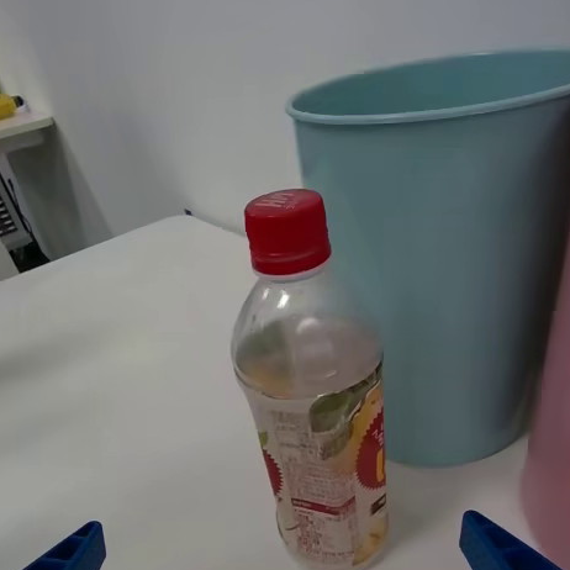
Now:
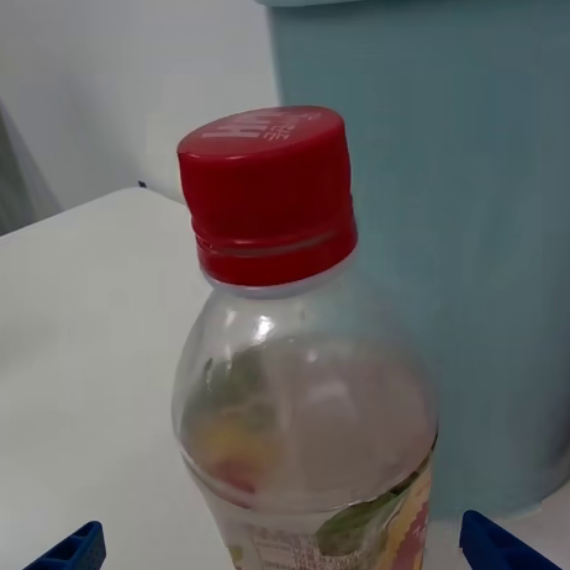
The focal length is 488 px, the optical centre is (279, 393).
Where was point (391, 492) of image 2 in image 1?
[350, 390]
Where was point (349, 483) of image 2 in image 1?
[326, 382]
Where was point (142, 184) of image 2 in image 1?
[188, 212]
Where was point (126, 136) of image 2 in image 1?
[176, 171]
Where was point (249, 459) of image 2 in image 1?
[273, 368]
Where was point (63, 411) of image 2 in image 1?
[128, 390]
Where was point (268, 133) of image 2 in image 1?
[285, 205]
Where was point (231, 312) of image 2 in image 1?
[266, 289]
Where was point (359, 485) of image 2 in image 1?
[332, 384]
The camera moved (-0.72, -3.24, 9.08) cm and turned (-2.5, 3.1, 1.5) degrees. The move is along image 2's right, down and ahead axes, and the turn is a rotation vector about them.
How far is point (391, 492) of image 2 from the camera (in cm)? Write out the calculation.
In image 1: (350, 390)
Lens distortion: small
Corrected for the turn = (350, 390) rotated by (2.5, -3.1, -1.5) degrees = (323, 367)
Disparity in y = 367 - 492 = -125 px
Pixels from centre = 367 - 393 = -26 px
Depth = (focal length · move down - pixels from centre · move ahead) / disparity = (488 · (-3.24) - (-26) · 9.08) / (-125) = (-1581.12 - (-236.08)) / (-125) = -1345.04 / (-125) = 10.8 cm
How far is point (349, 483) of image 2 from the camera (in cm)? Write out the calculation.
In image 1: (326, 382)
Lens distortion: small
Corrected for the turn = (326, 382) rotated by (2.5, -3.1, -1.5) degrees = (299, 360)
Disparity in y = 360 - 483 = -123 px
Pixels from centre = 360 - 393 = -33 px
Depth = (focal length · move down - pixels from centre · move ahead) / disparity = (488 · (-3.24) - (-33) · 9.08) / (-123) = (-1581.12 - (-299.64)) / (-123) = -1281.48 / (-123) = 10.4 cm
